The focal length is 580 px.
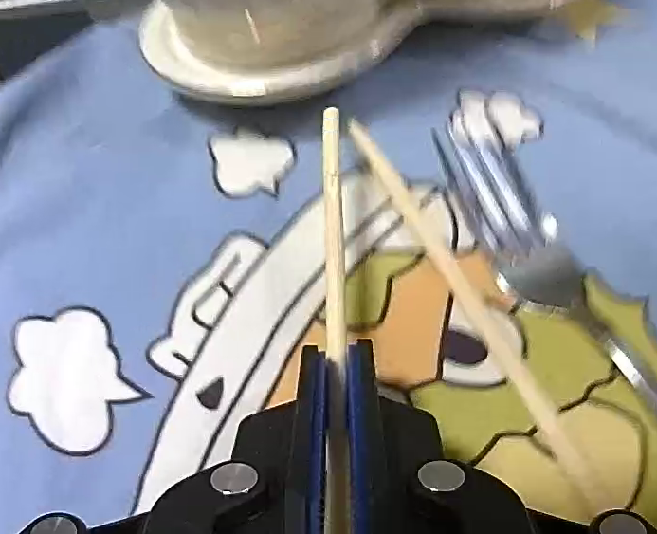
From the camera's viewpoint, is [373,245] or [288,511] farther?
[373,245]

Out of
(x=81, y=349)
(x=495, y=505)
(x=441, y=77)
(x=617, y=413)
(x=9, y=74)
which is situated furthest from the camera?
(x=9, y=74)

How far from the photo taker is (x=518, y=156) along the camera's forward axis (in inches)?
6.98

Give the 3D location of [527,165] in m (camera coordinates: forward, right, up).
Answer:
(0.175, 0.063, 0.031)

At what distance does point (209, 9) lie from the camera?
161 mm

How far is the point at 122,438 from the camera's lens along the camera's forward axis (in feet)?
0.453

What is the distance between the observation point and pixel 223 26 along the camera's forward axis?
0.167 m

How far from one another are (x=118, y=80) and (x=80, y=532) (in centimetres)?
18.7

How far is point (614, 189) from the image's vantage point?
0.542 ft

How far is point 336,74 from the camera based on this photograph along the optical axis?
17.7 centimetres

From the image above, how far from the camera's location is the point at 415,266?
6.24 inches

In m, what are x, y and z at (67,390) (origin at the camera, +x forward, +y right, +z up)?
(0.145, -0.070, -0.034)

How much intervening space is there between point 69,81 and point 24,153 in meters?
0.041

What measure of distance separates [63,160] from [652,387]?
0.650 feet

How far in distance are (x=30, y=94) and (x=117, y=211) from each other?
0.080 m

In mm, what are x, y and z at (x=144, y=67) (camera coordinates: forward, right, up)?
(214, -73, 78)

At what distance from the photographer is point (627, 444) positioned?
4.86 inches

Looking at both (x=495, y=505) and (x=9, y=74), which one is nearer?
(x=495, y=505)

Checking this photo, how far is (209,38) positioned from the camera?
0.174m

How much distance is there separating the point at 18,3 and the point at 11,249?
487mm

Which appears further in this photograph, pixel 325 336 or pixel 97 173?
pixel 97 173

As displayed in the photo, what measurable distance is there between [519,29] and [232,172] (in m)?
0.127

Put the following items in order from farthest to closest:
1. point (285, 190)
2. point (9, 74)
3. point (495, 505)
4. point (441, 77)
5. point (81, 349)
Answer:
point (9, 74), point (441, 77), point (285, 190), point (81, 349), point (495, 505)
